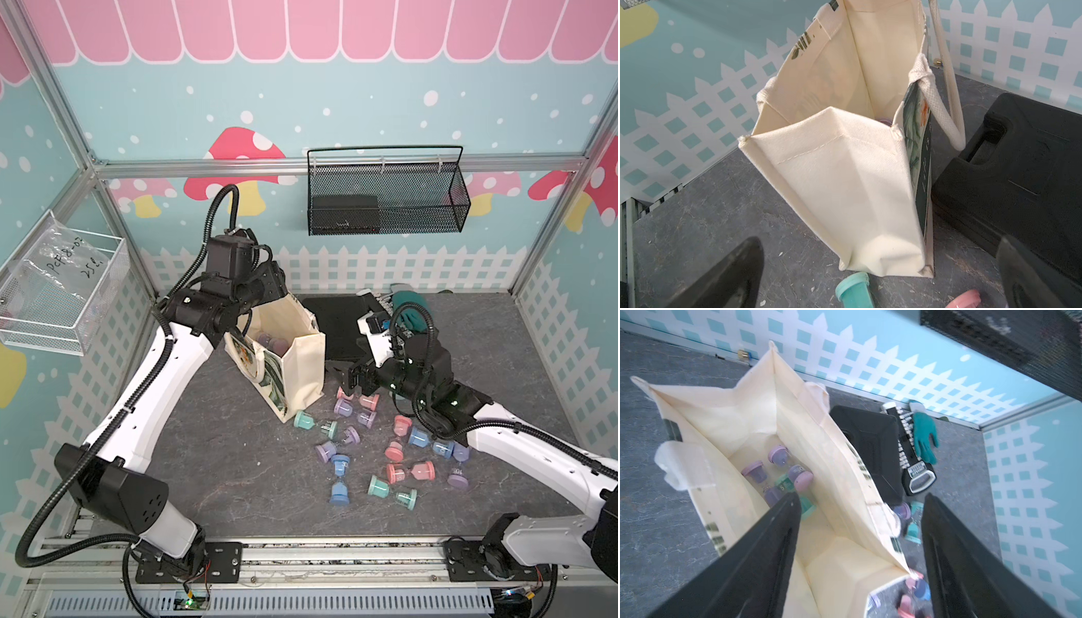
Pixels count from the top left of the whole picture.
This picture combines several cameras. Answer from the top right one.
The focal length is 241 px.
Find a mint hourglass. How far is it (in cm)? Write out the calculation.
Location: (855, 293)
Opposite edges: (843, 304), (871, 299)
Span in the image = √((871 − 843)² + (304 − 299)²) = 28 px
Physical span ≈ 3.4 cm
Distance = focal length × physical span / span in the image = 241 × 3.4 / 28 = 29.3 cm
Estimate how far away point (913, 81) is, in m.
0.18
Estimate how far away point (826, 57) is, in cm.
31.7
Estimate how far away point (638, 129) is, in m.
0.51
